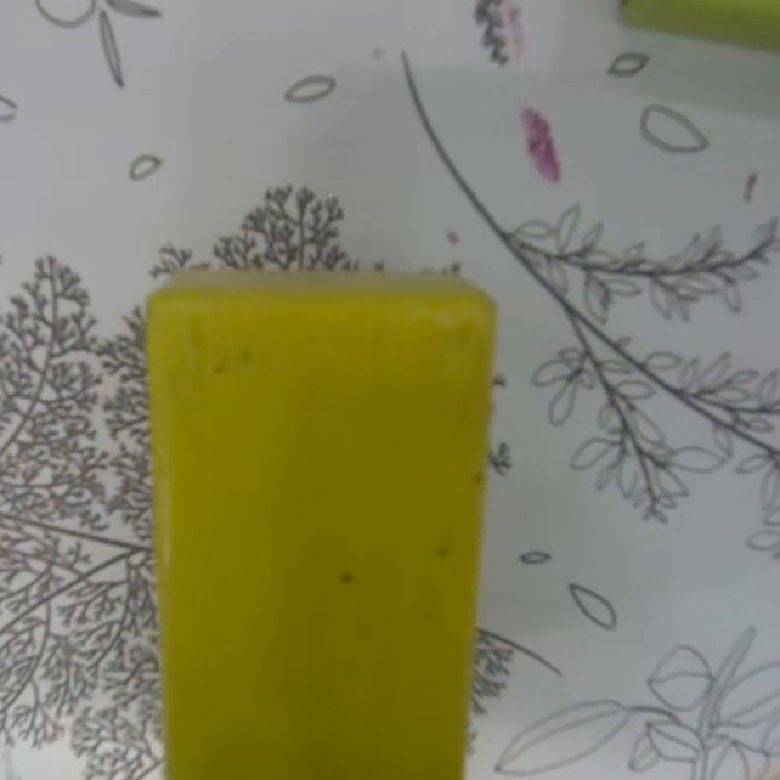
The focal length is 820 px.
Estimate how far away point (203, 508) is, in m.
0.069
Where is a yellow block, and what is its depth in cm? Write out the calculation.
Position in the image: (380, 436)
Endpoints: (165, 702), (467, 702)
Apparent size = 467 - 165 = 302 px
Actual size: about 2.7 cm
Depth = focal length * actual size / apparent size = 820 * 2.7 / 302 = 7.3 cm
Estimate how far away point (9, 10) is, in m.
0.092
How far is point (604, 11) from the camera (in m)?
0.094
